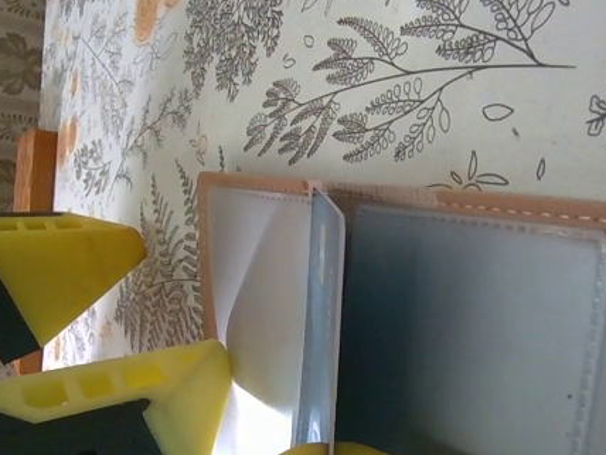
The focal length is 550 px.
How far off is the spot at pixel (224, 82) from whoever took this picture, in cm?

19.8 cm

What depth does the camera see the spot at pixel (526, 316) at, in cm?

8.9 cm

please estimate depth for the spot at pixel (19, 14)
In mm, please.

647 mm

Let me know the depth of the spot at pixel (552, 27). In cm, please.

9.0 cm

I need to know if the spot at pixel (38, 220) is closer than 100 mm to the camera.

no

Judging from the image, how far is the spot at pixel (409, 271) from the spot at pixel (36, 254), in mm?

171 mm

